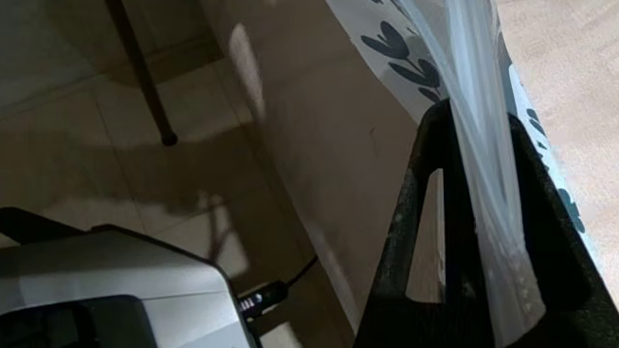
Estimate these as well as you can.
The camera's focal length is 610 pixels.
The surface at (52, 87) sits 117.1 cm from the camera.
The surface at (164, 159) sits 110.3 cm from the camera.
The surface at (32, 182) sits 110.6 cm from the camera.
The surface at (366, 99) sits 23.5 cm from the camera.
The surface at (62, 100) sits 116.0 cm from the camera.
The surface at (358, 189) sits 22.6 cm from the camera.
